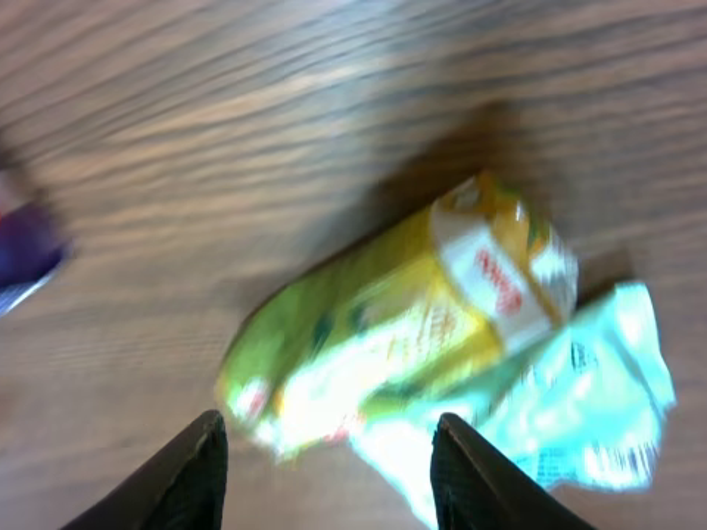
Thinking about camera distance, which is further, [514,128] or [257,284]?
[257,284]

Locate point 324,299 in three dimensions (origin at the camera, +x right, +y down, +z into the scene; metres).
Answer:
(-0.011, 0.013, 0.184)

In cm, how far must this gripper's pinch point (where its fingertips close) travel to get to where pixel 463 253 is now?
7.9

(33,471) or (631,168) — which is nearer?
(631,168)

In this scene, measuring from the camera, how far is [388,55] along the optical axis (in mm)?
160

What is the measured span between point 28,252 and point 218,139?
0.309 feet

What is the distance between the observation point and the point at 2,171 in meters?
0.192

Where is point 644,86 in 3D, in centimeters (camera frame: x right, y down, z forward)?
(9.2, -5.7, 15.5)

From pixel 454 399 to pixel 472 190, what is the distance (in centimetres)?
7.4

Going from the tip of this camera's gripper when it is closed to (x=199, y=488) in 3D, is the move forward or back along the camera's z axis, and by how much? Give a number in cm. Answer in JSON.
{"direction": "back", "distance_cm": 1.8}

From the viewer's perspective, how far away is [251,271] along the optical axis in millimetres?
209

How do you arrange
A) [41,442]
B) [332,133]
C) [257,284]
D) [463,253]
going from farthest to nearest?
[41,442] → [257,284] → [332,133] → [463,253]

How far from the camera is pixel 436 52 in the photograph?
0.518 feet

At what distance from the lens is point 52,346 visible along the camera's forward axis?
250mm

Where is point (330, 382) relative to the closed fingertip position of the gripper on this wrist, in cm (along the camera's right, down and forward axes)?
(-0.3, 0.7, 7.4)

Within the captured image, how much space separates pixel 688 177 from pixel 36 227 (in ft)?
0.826

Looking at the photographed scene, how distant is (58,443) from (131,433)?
6.1 centimetres

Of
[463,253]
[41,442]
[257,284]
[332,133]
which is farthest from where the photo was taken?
[41,442]

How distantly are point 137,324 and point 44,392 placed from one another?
0.094 meters

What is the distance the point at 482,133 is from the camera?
6.63 inches

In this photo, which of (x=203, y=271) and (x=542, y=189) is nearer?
(x=542, y=189)

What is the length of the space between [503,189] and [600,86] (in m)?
0.044

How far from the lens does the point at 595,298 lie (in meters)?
0.193

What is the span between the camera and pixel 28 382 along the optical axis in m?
0.268

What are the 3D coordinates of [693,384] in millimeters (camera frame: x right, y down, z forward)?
(142, 50, 207)

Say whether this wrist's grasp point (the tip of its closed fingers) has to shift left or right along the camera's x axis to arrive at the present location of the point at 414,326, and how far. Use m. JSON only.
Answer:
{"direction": "right", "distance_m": 0.025}

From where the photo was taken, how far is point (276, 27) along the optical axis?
0.160 metres
